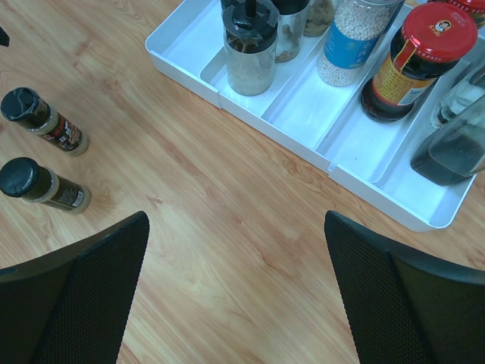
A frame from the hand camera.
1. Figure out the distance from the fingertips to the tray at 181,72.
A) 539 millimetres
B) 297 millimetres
B) 297 millimetres
